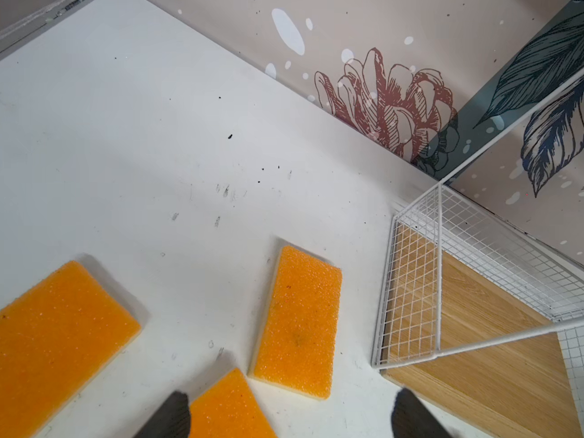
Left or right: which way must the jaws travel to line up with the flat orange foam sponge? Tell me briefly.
From what I can see, left.
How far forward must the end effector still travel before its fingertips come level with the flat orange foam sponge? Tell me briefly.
Roughly 2.8 in.
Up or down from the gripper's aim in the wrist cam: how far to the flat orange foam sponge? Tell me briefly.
5.2 in down.
